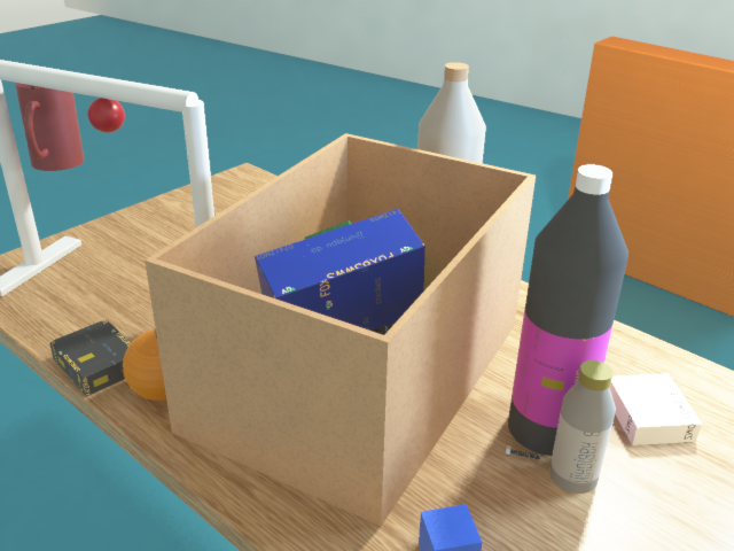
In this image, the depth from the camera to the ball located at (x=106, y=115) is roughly 914 millimeters.
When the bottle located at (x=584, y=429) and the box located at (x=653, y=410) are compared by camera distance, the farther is the box.
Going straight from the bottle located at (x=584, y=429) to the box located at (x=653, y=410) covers 154 millimeters.
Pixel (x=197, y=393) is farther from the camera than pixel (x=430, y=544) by 110 millimeters.
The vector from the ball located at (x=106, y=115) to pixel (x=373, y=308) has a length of 408 millimeters.
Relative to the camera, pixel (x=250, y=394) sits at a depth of 742 millimeters.
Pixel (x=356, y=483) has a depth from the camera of 726 millimeters.
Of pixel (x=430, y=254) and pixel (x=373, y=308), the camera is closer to pixel (x=373, y=308).
